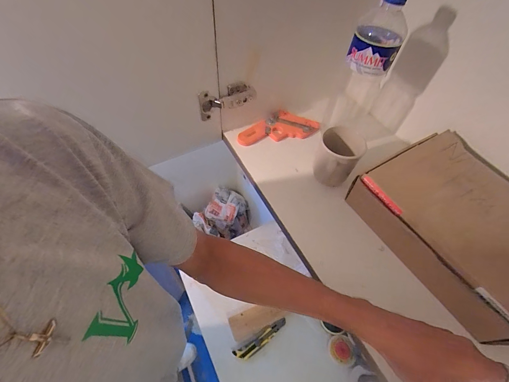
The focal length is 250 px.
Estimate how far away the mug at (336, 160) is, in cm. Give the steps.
Edge pixels: (356, 131), (319, 182)
Actual size parallel to the image plane ≈ 11.3 cm
Size in pixels = √((356 − 319)² + (182 − 131)²) = 63 px
Depth = focal length × actual size ÷ size in pixels = 250 × 11.3 ÷ 63 = 44.8 cm
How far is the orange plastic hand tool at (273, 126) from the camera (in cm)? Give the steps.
Edge pixels: (237, 135), (319, 124)
Actual size parallel to the image plane ≈ 18.5 cm
Size in pixels = √((319 − 237)² + (135 − 124)²) = 83 px
Depth = focal length × actual size ÷ size in pixels = 250 × 18.5 ÷ 83 = 55.7 cm
